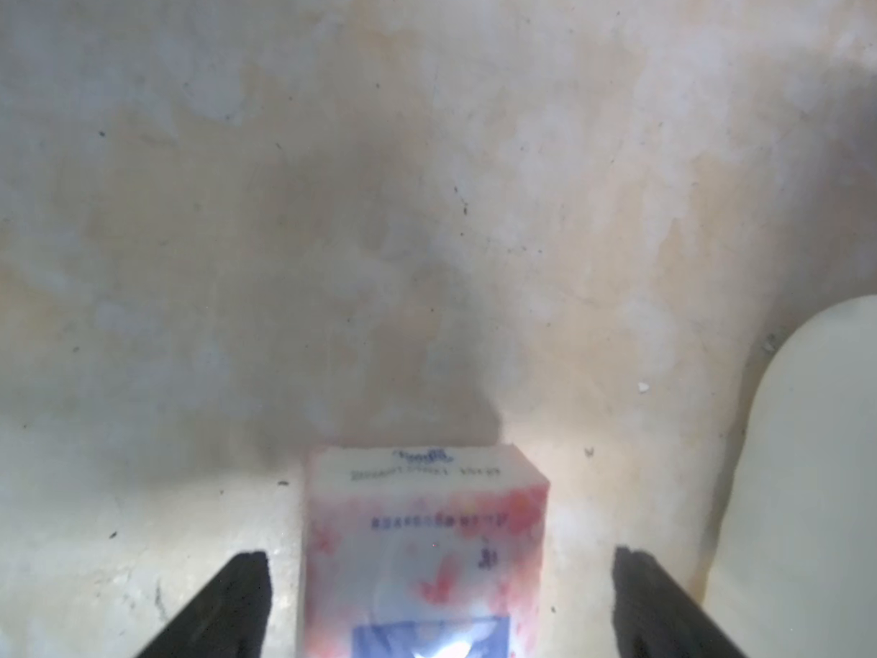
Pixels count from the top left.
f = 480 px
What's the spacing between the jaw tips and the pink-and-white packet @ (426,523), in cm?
roughly 1.1 cm
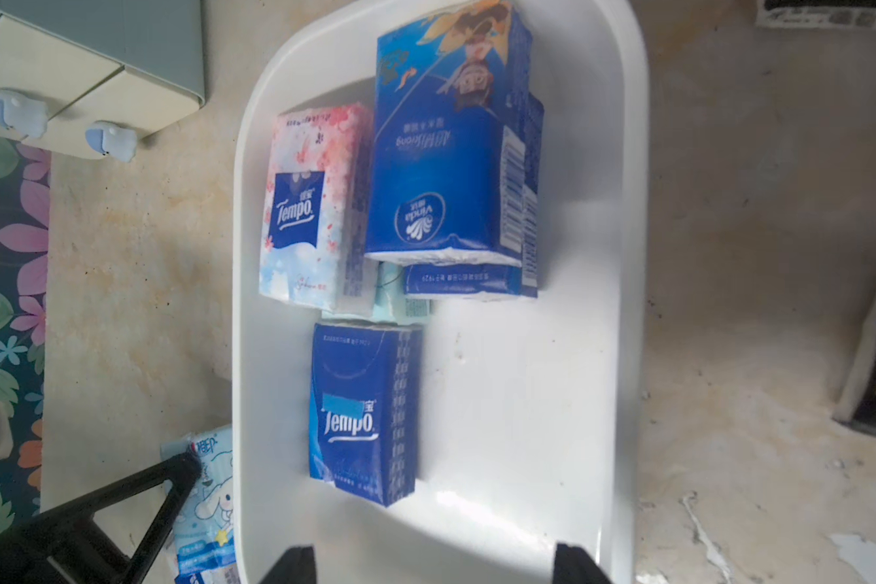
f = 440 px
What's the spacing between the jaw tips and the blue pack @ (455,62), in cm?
roughly 13.4 cm
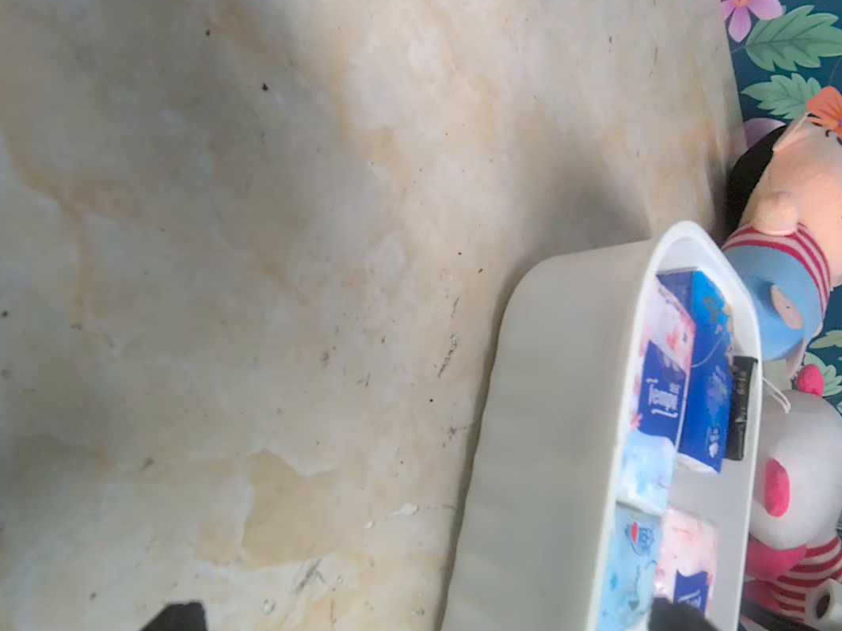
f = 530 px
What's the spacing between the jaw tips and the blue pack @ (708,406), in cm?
roughly 16.6 cm
